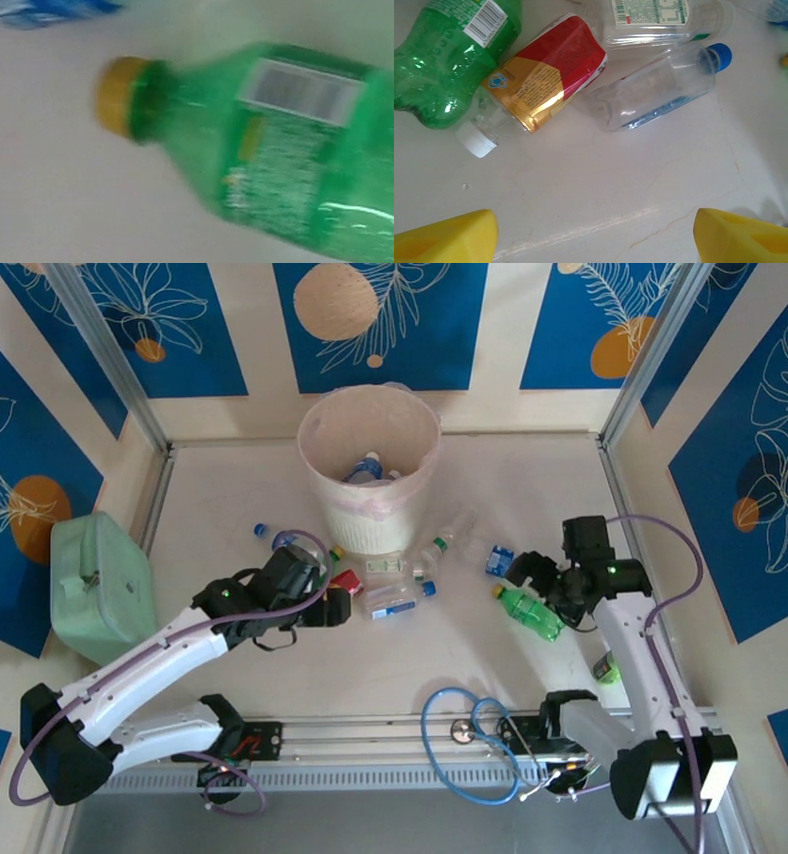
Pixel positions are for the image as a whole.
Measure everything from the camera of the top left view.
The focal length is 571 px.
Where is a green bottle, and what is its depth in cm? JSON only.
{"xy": [380, 189], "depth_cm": 15.1}
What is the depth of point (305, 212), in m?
0.161
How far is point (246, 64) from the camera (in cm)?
17.5
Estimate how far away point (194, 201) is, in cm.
23.6
